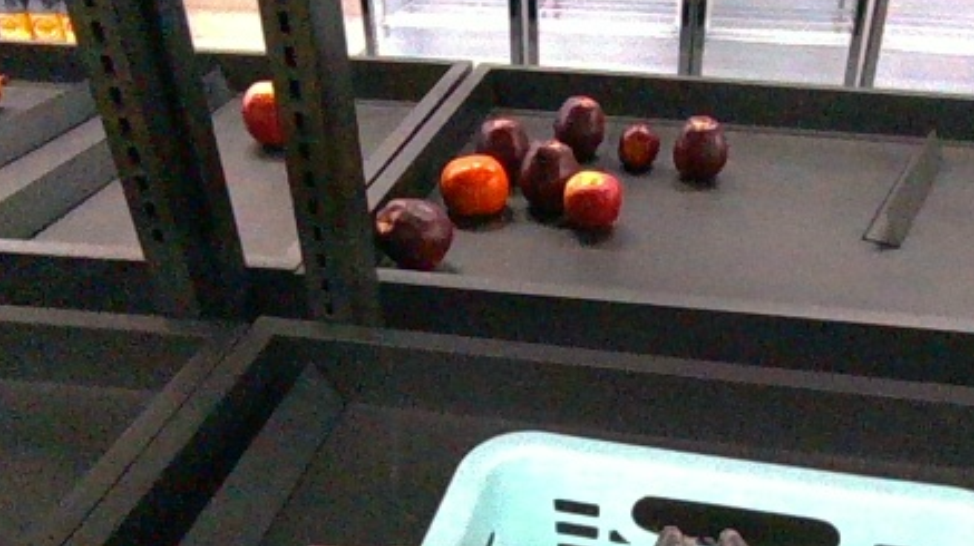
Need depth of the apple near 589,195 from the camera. That's 43.4 in.
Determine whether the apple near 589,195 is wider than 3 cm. Yes
